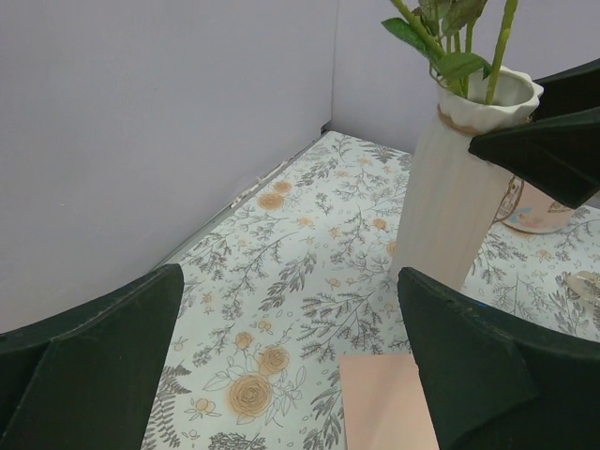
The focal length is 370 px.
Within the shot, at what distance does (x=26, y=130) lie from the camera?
0.297 metres

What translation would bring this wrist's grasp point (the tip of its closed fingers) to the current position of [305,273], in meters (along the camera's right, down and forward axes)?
(0.017, 0.036, 0.298)

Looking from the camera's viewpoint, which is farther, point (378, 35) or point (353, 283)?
point (378, 35)

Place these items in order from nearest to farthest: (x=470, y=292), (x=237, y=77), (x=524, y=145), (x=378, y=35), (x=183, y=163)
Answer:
(x=524, y=145) < (x=470, y=292) < (x=183, y=163) < (x=237, y=77) < (x=378, y=35)

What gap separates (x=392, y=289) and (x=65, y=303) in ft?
1.167

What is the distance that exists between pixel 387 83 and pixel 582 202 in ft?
1.585

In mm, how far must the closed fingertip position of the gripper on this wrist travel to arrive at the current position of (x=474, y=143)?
193

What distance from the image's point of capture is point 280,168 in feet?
2.133

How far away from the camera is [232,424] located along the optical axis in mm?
317

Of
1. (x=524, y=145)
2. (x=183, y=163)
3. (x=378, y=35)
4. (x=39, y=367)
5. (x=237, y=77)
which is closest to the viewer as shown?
(x=39, y=367)

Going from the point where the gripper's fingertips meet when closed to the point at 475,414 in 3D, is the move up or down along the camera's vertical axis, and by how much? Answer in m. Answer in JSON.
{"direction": "down", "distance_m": 0.026}

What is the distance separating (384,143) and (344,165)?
0.147m

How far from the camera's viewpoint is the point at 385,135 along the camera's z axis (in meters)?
0.717

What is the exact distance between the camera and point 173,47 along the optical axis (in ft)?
1.287

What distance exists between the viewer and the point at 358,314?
403 millimetres

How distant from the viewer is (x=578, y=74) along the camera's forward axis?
25.7cm

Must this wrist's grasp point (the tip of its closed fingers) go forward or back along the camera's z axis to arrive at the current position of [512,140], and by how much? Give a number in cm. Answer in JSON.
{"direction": "forward", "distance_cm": 9.9}

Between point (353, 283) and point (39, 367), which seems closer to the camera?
point (39, 367)

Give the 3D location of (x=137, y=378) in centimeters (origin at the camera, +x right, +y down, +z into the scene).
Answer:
(-4.6, 4.4, 10.7)

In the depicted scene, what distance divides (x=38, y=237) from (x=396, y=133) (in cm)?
59.9

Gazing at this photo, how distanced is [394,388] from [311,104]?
20.15 inches

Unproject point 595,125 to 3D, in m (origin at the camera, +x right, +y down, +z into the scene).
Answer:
(0.179, -0.061, 0.215)

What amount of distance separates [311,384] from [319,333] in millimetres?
56

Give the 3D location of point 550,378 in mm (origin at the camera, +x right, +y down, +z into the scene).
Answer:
(44, 25, 62)

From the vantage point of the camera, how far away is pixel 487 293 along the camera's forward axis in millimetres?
424

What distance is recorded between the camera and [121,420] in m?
0.098
